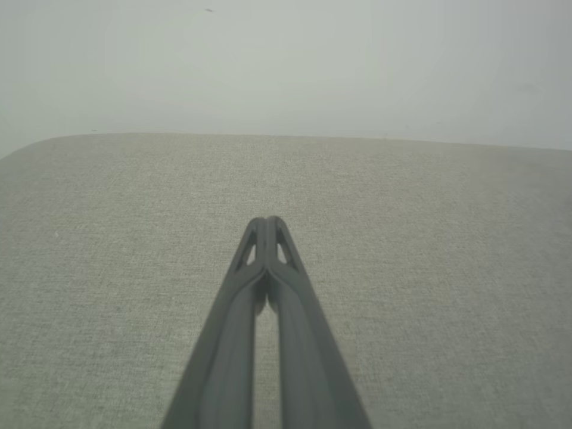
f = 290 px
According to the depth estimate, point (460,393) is 17.4 centimeters from the camera.
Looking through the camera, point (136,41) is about 51.3 centimeters away.
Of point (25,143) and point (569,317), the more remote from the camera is point (25,143).
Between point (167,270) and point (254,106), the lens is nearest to point (167,270).
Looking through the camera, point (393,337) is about 19.3 centimeters away.
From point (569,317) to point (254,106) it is 55.5 centimeters.
